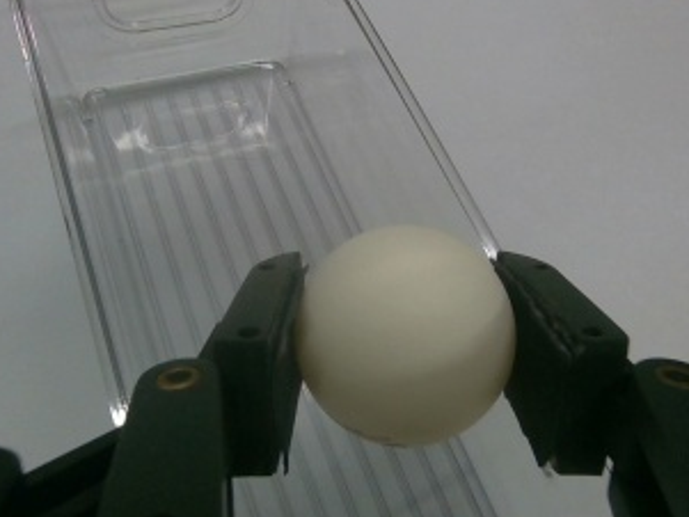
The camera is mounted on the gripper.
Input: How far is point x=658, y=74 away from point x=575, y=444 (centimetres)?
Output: approx 29.7 cm
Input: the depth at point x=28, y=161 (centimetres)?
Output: About 20.0 cm.
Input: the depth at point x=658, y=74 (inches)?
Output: Its depth is about 11.4 in.
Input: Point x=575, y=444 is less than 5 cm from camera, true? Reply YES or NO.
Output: NO.
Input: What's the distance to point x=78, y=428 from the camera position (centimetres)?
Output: Roughly 16.4 cm from the viewpoint.
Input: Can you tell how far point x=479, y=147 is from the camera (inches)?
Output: I'd estimate 9.6 in.
